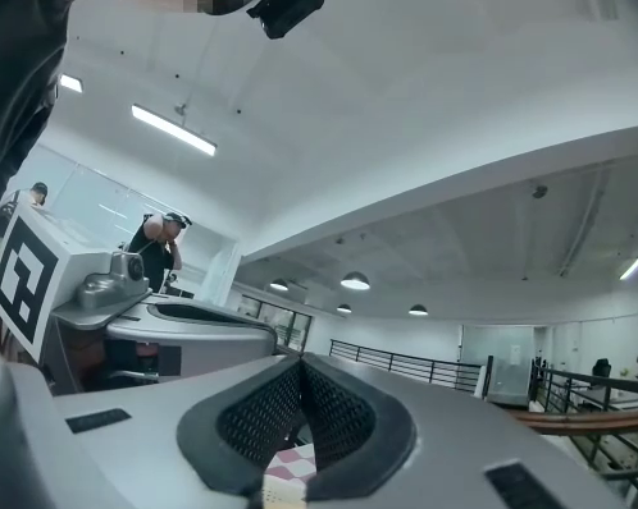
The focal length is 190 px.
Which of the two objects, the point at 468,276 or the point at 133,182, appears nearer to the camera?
the point at 133,182

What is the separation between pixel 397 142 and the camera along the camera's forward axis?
1512 mm

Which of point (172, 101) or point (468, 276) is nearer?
point (172, 101)

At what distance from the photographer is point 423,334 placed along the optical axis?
5655 millimetres

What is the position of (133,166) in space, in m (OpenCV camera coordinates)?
(-3.292, -1.634, 2.437)

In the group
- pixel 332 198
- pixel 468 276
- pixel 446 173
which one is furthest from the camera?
pixel 468 276

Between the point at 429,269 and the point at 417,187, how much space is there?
457.5 cm

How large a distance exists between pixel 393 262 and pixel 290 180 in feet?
10.625

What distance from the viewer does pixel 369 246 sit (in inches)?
170.99

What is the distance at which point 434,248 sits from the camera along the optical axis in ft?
13.588

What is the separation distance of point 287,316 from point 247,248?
3.996 m

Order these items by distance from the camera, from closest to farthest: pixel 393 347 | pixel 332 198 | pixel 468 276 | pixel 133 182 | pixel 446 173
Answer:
pixel 446 173 < pixel 332 198 < pixel 133 182 < pixel 468 276 < pixel 393 347

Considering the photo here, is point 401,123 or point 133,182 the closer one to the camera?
point 401,123

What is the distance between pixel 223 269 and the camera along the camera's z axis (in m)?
3.342

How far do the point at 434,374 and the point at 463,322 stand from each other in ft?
6.267

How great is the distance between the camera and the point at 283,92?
83.08 inches

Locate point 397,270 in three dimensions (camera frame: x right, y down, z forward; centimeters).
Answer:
(215.1, 42.8, 514.9)

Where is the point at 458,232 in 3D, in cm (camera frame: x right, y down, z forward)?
(276.2, -44.9, 346.8)

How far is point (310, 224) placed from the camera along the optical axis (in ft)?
6.640

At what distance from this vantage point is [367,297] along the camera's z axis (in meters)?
6.866

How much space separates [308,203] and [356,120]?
127.4 centimetres

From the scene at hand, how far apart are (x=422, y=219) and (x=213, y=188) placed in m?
3.984

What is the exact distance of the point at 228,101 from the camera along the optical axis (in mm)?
2247
